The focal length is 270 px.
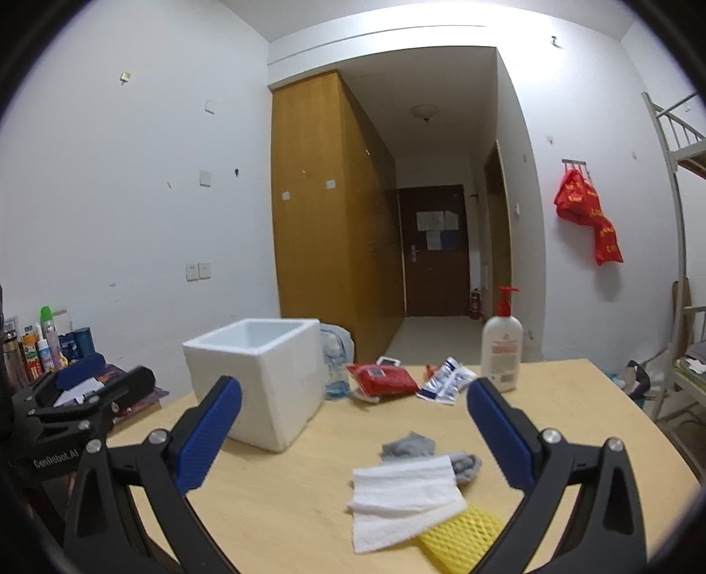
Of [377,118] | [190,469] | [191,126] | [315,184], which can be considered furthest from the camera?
[377,118]

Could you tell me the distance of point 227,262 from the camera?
4.871 feet

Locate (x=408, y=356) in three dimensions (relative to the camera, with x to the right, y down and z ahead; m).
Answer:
(0.543, 0.565, 2.638)

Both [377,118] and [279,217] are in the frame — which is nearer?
[279,217]

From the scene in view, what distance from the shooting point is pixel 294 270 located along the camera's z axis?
194.0cm

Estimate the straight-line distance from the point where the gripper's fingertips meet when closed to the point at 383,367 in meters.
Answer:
0.39

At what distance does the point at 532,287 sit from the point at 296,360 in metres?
1.78

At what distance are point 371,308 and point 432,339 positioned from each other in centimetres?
118.6

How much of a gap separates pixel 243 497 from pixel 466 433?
0.32 meters

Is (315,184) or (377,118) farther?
(377,118)

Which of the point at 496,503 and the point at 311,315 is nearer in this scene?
the point at 496,503

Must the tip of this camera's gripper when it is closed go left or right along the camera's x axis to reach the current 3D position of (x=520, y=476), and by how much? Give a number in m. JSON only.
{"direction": "right", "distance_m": 0.050}

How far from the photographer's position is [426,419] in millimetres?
405

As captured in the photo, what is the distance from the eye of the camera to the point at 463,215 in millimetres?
3767

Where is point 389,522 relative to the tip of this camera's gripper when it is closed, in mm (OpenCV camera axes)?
(35, 185, 72)

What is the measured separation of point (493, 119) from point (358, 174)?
4.627 ft

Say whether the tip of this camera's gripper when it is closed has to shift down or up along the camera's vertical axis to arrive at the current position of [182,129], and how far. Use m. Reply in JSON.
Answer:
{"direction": "up", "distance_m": 0.962}

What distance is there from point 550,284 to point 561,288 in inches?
3.58

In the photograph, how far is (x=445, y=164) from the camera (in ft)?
12.10

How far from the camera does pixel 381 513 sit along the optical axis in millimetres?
216

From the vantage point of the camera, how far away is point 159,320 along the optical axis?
1.02m

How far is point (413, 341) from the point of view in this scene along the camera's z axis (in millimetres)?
3133

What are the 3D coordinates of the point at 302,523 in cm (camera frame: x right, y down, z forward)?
(-5.5, 23.9, 21.4)

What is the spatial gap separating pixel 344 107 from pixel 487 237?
7.496 ft

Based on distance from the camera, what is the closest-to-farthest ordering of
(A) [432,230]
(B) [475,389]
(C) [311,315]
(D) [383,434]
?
(B) [475,389]
(D) [383,434]
(C) [311,315]
(A) [432,230]

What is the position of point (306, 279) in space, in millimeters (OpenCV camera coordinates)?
(-342, -152, 1922)

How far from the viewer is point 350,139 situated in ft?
6.08
